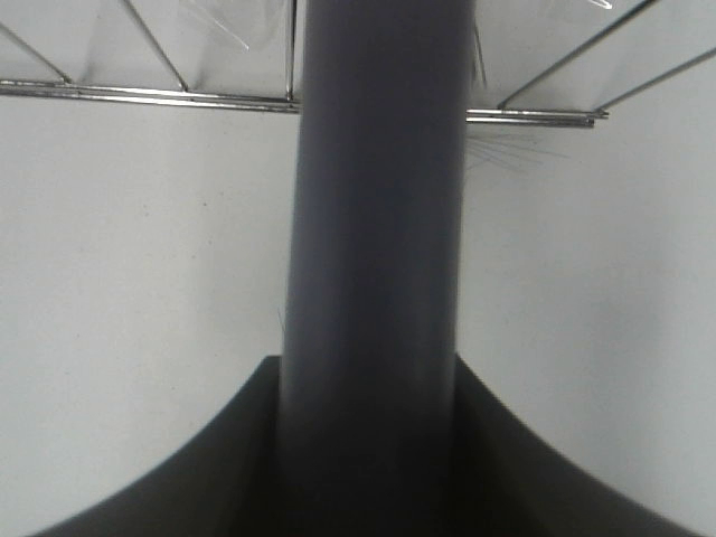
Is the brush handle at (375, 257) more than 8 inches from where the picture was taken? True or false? false
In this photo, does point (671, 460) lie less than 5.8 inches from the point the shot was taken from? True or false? false
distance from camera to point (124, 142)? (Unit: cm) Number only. 20.2
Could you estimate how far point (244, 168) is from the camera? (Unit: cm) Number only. 20.7
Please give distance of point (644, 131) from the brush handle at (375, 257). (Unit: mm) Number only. 175
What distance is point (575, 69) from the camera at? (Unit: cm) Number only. 21.9
